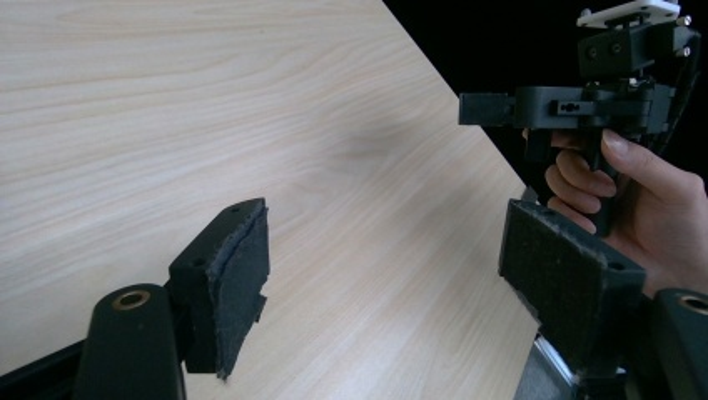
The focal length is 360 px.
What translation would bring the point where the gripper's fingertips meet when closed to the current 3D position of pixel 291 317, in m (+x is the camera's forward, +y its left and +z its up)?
(0.114, 0.049, -0.066)

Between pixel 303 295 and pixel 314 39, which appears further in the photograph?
pixel 314 39

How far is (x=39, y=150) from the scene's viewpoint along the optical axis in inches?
7.54

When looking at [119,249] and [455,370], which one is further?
[455,370]

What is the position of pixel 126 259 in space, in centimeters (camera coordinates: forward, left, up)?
(19.2, 12.1, -3.1)

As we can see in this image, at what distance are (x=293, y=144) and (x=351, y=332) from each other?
0.499 feet

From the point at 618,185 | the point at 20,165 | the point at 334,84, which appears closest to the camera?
the point at 20,165

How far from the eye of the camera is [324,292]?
9.81 inches

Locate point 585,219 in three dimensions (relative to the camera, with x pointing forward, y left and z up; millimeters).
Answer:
(275, -176, -14)

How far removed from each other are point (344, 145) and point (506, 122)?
0.136 metres

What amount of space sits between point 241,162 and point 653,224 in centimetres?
29.6

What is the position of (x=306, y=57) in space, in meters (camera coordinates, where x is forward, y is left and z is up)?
(0.357, 0.047, 0.141)

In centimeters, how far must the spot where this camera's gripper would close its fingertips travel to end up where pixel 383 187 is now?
22.2

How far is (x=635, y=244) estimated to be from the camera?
0.902ft

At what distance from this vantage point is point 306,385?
21.4 cm

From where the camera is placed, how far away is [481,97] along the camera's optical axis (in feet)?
0.885

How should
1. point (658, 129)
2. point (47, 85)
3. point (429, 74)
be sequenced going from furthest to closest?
point (429, 74) > point (658, 129) > point (47, 85)

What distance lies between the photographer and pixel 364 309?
10.30 inches

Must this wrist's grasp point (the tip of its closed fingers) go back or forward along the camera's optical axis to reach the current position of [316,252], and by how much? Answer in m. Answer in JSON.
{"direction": "forward", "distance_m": 0.147}

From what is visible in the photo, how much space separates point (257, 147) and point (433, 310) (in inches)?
7.54

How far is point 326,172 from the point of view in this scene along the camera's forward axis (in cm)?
30.2

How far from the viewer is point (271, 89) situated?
310 mm

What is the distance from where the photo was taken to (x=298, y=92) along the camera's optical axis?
0.327 m

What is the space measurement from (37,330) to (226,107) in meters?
0.177

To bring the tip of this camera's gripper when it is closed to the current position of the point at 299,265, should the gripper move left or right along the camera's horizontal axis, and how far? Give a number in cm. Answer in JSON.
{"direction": "left", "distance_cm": 4.7}

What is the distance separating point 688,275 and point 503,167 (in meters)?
0.252

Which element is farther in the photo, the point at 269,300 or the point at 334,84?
the point at 334,84
